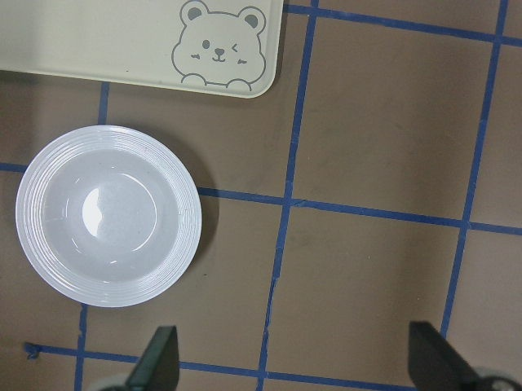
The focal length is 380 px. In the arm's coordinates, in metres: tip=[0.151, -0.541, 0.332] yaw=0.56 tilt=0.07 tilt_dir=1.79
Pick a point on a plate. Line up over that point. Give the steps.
Plate: at (109, 216)
Going straight down, the gripper lands at: (266, 229)
Error right in the image ~ -0.199 m
Error up in the image ~ 0.021 m
Image right, in the arm's axes = (cos(yaw), sin(yaw)) = (cos(0.56), sin(0.56)) = (0.847, 0.531)
Image up, in the arm's axes = (-sin(yaw), cos(yaw)) = (-0.531, 0.847)
Move = error right * image right + error up * image up = -0.199 * (0.847, 0.531) + 0.021 * (-0.531, 0.847) = (-0.180, -0.088) m
Goal = tip + move = (0.151, -0.541) + (-0.180, -0.088) = (-0.029, -0.629) m
Length of the move = sqrt((-0.180)**2 + (-0.088)**2) = 0.200 m
Lined up to begin with (within 0.02 m)? 0.200 >= 0.02, so no
